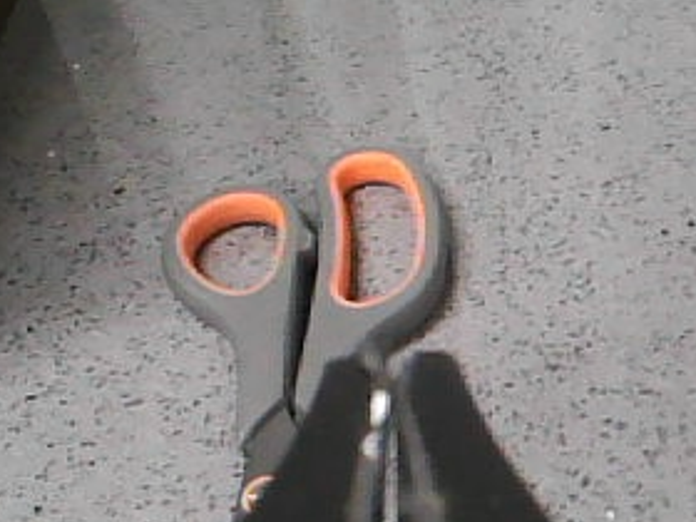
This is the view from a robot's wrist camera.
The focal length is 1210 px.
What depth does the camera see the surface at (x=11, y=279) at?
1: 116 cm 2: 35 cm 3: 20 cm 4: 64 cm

2

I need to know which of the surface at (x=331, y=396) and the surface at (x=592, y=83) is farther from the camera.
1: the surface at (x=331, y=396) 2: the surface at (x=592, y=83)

2

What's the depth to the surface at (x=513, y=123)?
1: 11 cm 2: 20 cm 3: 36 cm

3

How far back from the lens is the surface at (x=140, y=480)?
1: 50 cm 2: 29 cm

2

